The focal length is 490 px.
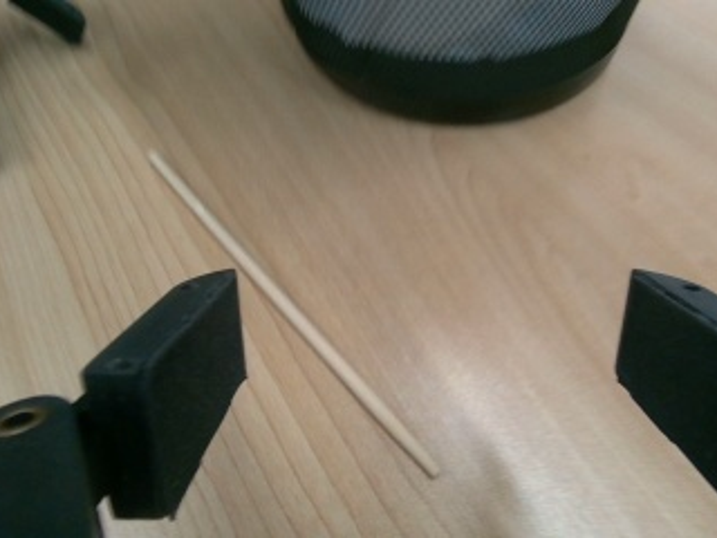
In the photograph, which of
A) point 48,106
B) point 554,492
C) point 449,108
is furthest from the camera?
point 48,106

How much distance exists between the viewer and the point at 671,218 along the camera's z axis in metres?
0.203

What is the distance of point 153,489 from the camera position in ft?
0.232

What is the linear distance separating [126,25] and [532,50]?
0.829ft

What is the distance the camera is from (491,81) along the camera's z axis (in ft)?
0.735

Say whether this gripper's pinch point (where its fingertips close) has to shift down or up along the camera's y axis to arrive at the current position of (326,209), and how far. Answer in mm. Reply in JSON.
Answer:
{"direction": "up", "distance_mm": 33}

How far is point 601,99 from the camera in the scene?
0.243 metres

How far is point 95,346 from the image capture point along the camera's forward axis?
0.200m

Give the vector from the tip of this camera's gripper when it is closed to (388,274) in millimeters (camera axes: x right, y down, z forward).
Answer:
(-3, -4, 91)

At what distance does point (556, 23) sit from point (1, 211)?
0.274 meters

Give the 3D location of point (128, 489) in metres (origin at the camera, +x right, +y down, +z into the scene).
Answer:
(-0.033, 0.031, 0.071)

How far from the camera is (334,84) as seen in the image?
10.41 inches

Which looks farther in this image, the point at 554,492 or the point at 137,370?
the point at 554,492

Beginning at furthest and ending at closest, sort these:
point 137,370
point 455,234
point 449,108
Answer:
point 449,108, point 455,234, point 137,370

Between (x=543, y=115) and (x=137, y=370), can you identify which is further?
(x=543, y=115)

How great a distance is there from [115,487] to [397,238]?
0.513 ft

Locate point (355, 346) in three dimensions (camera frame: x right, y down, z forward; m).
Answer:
(-0.001, 0.030, 0.189)

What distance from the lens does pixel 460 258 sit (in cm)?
20.3

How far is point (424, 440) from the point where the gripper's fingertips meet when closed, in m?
0.078

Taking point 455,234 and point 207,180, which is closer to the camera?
point 455,234

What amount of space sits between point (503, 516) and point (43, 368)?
0.590 ft

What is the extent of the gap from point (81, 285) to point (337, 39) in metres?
0.163

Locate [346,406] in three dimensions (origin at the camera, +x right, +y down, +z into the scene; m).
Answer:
(-0.004, 0.050, 0.177)

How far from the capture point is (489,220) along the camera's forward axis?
0.694ft

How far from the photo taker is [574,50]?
0.224m

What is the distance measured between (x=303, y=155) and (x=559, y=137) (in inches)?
4.94

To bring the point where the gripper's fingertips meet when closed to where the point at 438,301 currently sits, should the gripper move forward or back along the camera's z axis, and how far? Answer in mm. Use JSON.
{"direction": "forward", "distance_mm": 83}
